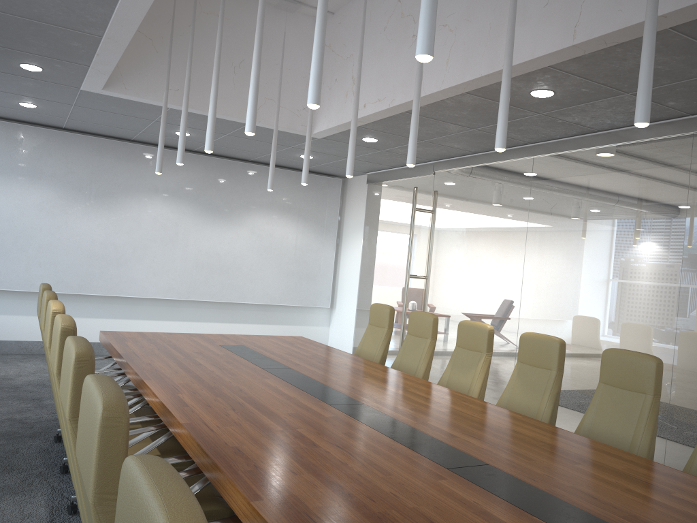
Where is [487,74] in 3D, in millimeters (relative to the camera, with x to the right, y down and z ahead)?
(1150, -1551, 5012)

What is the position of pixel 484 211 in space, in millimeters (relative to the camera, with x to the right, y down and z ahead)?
(1827, -673, 8122)

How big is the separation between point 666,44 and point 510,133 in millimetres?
2878

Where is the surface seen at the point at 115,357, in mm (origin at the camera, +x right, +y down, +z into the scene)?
(-2023, 836, 5237)

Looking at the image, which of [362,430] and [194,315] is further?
[194,315]

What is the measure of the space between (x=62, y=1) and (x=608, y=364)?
4.66 metres

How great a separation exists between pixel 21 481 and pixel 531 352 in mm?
3994

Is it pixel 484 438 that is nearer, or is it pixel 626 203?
pixel 484 438

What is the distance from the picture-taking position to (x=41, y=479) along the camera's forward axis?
14.8 ft

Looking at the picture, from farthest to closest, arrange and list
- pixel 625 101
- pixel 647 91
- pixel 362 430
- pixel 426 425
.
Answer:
1. pixel 625 101
2. pixel 426 425
3. pixel 362 430
4. pixel 647 91

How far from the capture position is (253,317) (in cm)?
1102

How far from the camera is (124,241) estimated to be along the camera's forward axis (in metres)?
9.70

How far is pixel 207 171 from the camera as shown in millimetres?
10298

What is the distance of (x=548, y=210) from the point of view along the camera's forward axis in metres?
7.14

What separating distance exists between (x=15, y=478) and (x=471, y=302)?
5.65m

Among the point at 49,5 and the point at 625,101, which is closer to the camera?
the point at 49,5

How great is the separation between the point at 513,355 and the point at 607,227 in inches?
77.4

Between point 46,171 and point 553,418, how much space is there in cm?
804

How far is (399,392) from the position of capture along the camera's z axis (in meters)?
4.52

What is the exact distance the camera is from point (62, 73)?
6.23m

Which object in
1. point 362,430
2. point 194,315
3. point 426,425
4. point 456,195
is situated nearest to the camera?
point 362,430

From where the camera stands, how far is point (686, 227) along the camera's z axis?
565 cm

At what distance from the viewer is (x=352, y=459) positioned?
285cm
